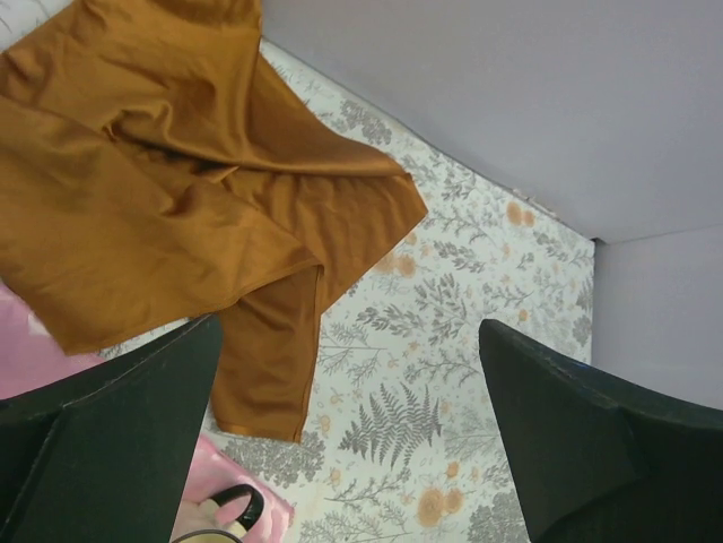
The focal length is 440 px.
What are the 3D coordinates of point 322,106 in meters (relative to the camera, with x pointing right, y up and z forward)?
(-0.035, 0.198, 0.519)

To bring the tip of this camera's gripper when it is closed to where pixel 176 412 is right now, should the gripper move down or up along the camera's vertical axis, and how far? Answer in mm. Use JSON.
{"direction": "down", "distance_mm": 18}

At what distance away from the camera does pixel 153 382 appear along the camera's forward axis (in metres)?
0.101

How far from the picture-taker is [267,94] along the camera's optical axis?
0.467 metres

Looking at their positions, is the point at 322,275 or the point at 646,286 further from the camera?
the point at 646,286

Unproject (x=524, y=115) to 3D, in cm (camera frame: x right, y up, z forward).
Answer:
(22.0, 20.4, 56.2)

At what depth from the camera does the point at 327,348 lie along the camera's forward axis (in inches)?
19.10

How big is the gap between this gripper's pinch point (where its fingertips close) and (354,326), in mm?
363

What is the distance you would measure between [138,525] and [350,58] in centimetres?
51.9

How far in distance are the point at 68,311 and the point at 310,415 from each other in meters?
0.246

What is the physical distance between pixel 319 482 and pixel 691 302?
691mm

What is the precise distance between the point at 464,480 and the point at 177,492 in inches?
21.60

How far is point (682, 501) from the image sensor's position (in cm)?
6.0

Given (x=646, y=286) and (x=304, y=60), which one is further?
(x=646, y=286)

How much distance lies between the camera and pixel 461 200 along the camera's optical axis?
0.642m

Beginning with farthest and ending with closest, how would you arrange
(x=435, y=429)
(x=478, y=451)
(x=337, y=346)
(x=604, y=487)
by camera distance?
(x=478, y=451), (x=435, y=429), (x=337, y=346), (x=604, y=487)

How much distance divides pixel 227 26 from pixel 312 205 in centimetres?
19.8

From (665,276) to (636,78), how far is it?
453mm

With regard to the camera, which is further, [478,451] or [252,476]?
[478,451]

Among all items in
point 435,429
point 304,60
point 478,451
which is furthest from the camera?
point 478,451

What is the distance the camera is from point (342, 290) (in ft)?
1.656

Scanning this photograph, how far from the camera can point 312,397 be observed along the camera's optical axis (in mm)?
468

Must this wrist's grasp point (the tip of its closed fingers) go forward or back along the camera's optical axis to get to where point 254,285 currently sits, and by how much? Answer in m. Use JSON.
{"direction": "forward", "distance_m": 0.279}

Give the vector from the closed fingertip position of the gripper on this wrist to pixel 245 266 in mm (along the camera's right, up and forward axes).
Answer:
(-100, 27, 269)

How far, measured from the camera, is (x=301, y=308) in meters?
0.461

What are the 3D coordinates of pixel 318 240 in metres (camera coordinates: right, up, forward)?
(-0.038, 0.039, 0.493)

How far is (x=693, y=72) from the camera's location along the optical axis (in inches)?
17.87
